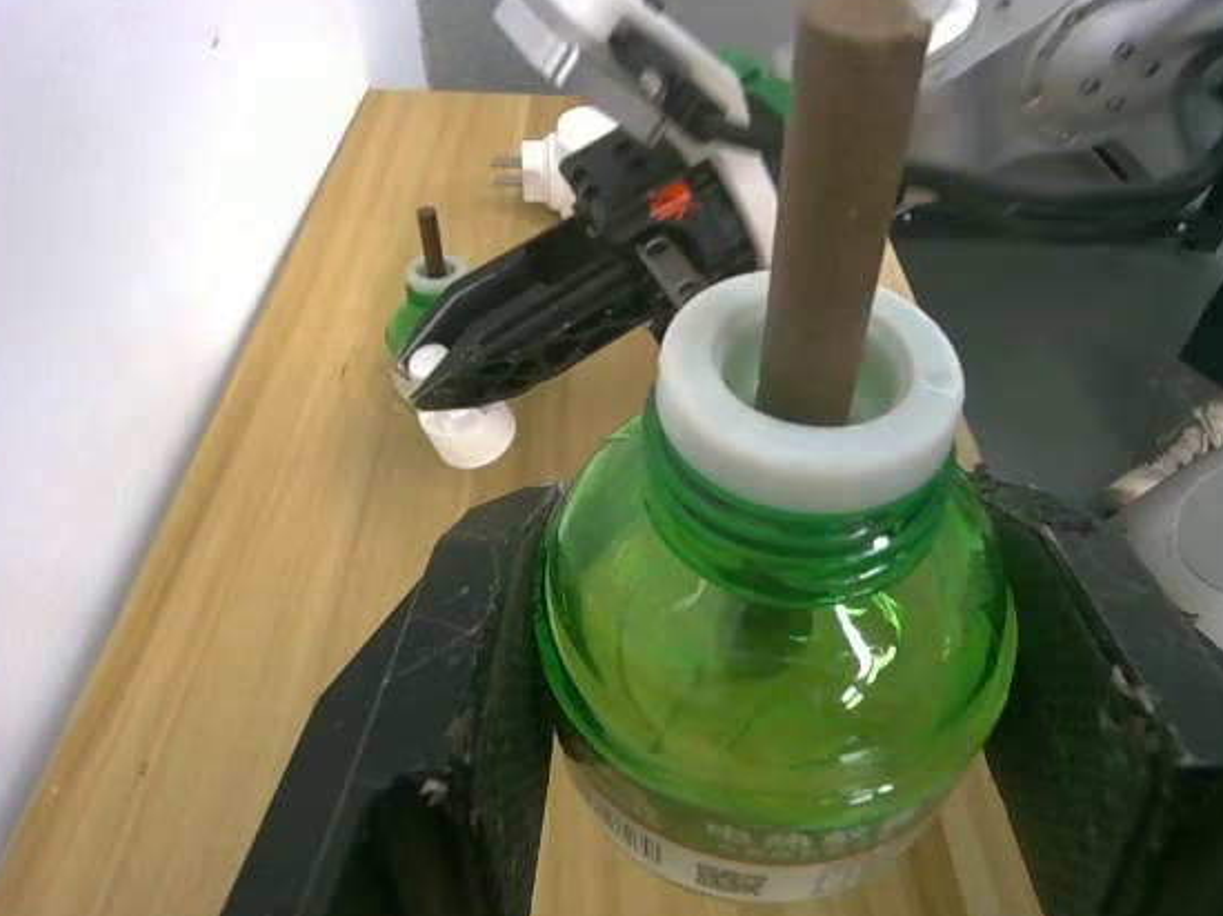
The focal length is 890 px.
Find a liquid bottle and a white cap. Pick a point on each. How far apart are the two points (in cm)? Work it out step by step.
Liquid bottle: pixel (774, 612), depth ≈ 6.7 cm
White cap: pixel (768, 461), depth ≈ 6.0 cm
Offset across the image ≈ 1.2 cm
Depth offset = 6.7 - 6.0 = 0.7 cm
Total distance = √(offset across the image² + depth offset²) = √(1.2² + 0.7²) = 1.4 cm
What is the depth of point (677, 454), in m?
0.07
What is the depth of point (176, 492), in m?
0.30
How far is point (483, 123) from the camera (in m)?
0.50
